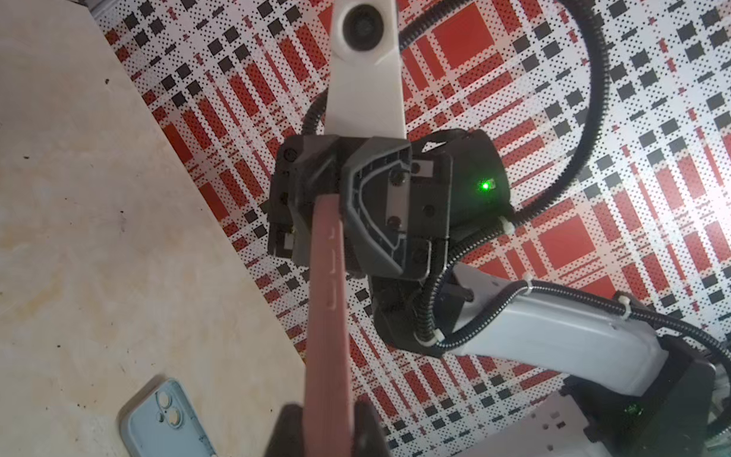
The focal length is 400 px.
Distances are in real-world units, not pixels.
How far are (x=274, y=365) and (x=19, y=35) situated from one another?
1.664ft

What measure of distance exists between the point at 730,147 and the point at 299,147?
746mm

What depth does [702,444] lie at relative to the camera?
1.234 feet

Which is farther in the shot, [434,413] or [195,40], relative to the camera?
[434,413]

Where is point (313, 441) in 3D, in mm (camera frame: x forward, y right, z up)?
(79, -10, -38)

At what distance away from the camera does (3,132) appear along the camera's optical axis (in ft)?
1.09

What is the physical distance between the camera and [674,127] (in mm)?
659

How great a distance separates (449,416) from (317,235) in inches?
30.23

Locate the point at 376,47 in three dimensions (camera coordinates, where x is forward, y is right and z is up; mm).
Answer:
(213, 5, 92)

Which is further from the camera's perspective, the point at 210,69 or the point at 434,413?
the point at 434,413

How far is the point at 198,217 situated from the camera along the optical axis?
579 millimetres

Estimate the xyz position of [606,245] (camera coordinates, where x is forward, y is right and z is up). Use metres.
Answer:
(0.712, 0.392, -0.023)

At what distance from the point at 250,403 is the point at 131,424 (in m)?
0.19

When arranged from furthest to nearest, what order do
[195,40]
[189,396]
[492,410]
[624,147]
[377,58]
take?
[492,410] > [624,147] > [195,40] > [189,396] > [377,58]

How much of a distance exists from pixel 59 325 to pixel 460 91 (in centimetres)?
59.0

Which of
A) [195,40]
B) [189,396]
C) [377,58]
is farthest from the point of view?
[195,40]

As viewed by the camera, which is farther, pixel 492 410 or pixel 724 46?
pixel 492 410

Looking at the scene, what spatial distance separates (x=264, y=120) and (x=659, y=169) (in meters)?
0.63

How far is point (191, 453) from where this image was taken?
0.38 m

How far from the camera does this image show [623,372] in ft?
1.21

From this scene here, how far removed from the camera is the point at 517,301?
0.34 metres

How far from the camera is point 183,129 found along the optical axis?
0.66 m

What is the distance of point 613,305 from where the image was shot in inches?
14.89
